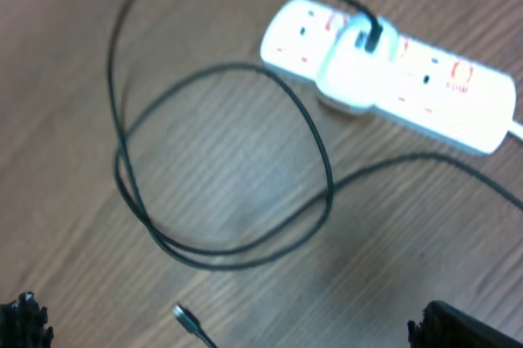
Question: Compared with the jaws, is the white elongated power strip near (409, 81) on the left or the right? Answer in JSON.
Answer: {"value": "right"}

Question: What advance is still needed to bring the fingertips level with the white elongated power strip near (409, 81)? Answer in millimeters. No need to be exact. Answer in JSON.
Answer: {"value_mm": 233}

Question: What is the up/down distance the TCP must travel in the tool frame to align with the white elongated power strip near (409, 81)? Answer in millimeters. No need to be exact. Answer in JSON. Use signs: + is up.
Answer: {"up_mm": 18}

